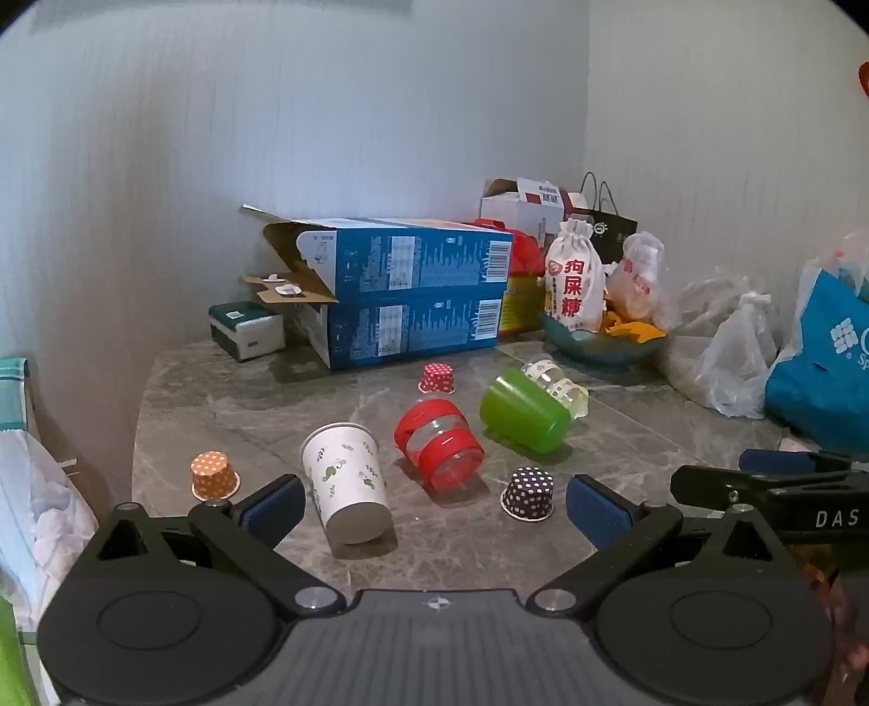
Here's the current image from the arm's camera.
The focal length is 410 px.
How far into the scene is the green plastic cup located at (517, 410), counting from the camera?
around 41.7 centimetres

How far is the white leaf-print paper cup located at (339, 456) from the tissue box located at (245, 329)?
around 37.5 centimetres

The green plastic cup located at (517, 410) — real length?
around 9.7 centimetres

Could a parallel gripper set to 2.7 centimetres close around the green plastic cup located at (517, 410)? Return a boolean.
false

